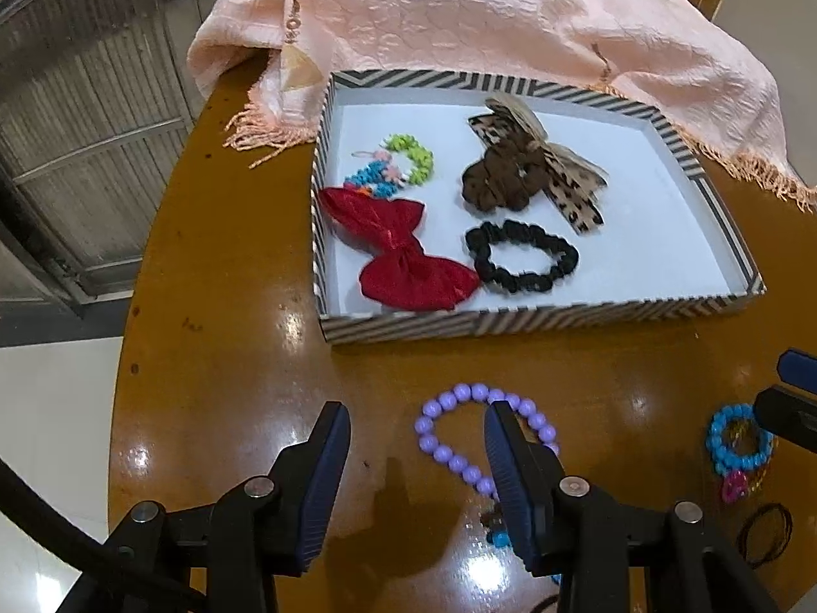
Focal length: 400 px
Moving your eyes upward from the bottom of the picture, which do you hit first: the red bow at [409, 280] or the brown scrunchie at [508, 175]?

the red bow

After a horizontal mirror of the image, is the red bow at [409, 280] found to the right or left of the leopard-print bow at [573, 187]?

right

